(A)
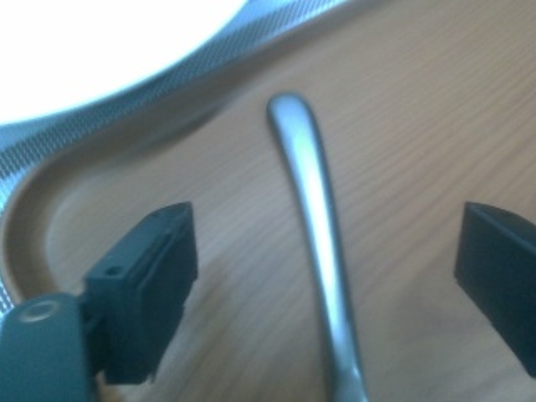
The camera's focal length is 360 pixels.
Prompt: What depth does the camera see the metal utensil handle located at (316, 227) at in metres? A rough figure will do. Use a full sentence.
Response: The photo places the metal utensil handle located at (316, 227) at a depth of 0.13 meters.

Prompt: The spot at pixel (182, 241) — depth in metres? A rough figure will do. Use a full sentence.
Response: In this image, the depth of the spot at pixel (182, 241) is roughly 0.09 meters.

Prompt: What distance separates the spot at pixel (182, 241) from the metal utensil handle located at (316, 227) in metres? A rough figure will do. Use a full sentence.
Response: The spot at pixel (182, 241) and the metal utensil handle located at (316, 227) sit about 0.06 meters from each other.

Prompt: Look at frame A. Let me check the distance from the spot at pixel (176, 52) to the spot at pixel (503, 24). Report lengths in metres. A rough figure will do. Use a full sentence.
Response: A straight line from the spot at pixel (176, 52) to the spot at pixel (503, 24) would be 0.16 meters long.

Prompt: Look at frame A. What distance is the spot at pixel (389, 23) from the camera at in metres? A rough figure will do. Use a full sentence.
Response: The camera is separated from the spot at pixel (389, 23) by 0.17 meters.

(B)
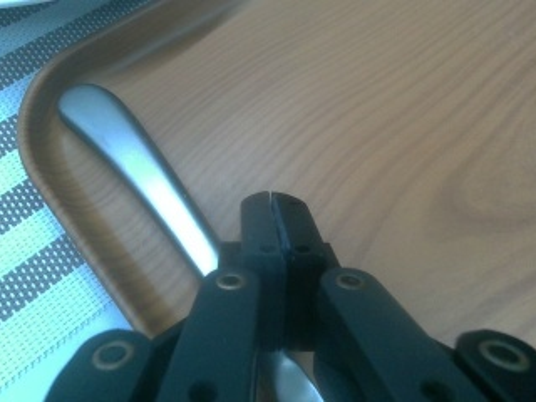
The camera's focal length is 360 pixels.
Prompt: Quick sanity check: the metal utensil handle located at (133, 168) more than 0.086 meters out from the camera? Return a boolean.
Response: True

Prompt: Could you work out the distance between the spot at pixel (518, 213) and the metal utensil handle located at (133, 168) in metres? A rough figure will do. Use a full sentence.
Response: Taking depth into account, the spot at pixel (518, 213) and the metal utensil handle located at (133, 168) are 0.13 meters apart.

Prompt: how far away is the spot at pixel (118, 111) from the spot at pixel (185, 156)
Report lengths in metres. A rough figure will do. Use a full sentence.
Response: The real-world distance between the spot at pixel (185, 156) and the spot at pixel (118, 111) is approximately 0.03 meters.

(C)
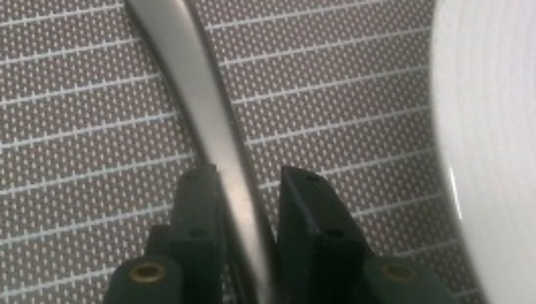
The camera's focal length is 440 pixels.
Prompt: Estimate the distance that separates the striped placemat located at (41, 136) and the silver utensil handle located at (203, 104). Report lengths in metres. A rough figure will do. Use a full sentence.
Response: Taking depth into account, the striped placemat located at (41, 136) and the silver utensil handle located at (203, 104) are 0.04 meters apart.

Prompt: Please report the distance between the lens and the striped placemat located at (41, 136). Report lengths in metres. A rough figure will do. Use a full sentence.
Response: In camera coordinates, the striped placemat located at (41, 136) has a depth of 0.11 meters.

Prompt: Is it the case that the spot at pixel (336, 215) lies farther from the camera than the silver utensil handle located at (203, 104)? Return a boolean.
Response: False

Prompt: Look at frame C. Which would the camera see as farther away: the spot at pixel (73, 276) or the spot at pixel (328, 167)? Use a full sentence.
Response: Measured from the camera, the farther of the spot at pixel (73, 276) and the spot at pixel (328, 167) is the spot at pixel (328, 167).

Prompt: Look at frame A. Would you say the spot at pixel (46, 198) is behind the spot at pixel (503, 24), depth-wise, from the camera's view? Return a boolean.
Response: False

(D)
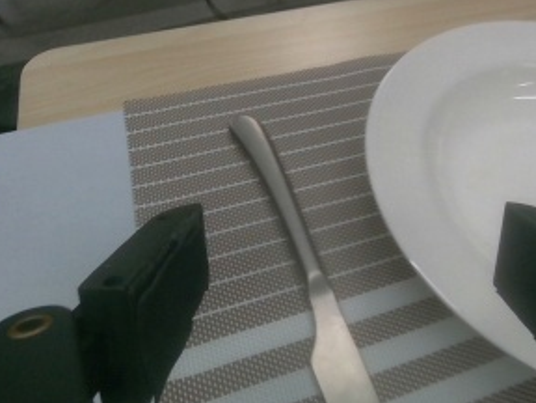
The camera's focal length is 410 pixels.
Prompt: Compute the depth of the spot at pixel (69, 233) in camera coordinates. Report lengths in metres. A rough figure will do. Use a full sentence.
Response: Looking through the camera, the spot at pixel (69, 233) is about 0.21 meters away.

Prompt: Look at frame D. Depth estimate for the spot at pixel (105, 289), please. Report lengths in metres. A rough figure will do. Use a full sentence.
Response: The estimated depth of the spot at pixel (105, 289) from the camera is 0.06 meters.

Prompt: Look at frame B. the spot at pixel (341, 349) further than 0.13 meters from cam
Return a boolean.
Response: False

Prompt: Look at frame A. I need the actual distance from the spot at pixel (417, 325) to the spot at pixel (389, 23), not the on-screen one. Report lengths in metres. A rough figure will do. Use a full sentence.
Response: The 3D distance between the spot at pixel (417, 325) and the spot at pixel (389, 23) comes to 0.14 meters.

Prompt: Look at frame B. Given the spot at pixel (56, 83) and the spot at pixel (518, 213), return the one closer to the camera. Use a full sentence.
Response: In the depth comparison of the spot at pixel (56, 83) and the spot at pixel (518, 213), the closer one is the spot at pixel (56, 83).

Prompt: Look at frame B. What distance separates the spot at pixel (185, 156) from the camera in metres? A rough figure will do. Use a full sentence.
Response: Seen from the camera, the spot at pixel (185, 156) lies at a depth of 0.12 meters.

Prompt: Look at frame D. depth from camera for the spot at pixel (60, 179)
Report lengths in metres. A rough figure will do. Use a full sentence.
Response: The spot at pixel (60, 179) lies at roughly 0.22 meters from the camera.

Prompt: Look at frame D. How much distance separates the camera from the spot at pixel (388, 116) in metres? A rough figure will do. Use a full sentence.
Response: The spot at pixel (388, 116) is at a depth of 0.19 meters.

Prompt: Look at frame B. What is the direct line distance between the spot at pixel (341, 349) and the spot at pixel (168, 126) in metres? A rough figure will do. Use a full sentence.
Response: A straight line from the spot at pixel (341, 349) to the spot at pixel (168, 126) would be 0.09 meters long.

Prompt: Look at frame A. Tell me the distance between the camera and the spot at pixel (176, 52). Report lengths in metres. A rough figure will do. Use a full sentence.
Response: Along the camera's viewing axis, the spot at pixel (176, 52) is 0.12 meters out.

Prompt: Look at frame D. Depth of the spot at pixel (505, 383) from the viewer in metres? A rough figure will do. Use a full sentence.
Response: The spot at pixel (505, 383) sits 0.16 meters from the camera.

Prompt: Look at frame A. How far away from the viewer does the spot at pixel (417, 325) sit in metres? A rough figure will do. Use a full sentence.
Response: Relative to the camera, the spot at pixel (417, 325) sits at a depth of 0.12 meters.

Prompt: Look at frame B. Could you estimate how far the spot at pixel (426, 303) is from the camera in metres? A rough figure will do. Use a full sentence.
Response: The spot at pixel (426, 303) appears at a camera distance of 0.12 meters.

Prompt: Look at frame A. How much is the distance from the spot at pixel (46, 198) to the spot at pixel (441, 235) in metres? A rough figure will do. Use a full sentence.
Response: The estimated distance from the spot at pixel (441, 235) to the spot at pixel (46, 198) is 0.14 meters.

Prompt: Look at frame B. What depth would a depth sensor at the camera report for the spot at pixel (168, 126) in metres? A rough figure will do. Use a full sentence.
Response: Judging by eye, the spot at pixel (168, 126) is 0.12 meters from the camera.

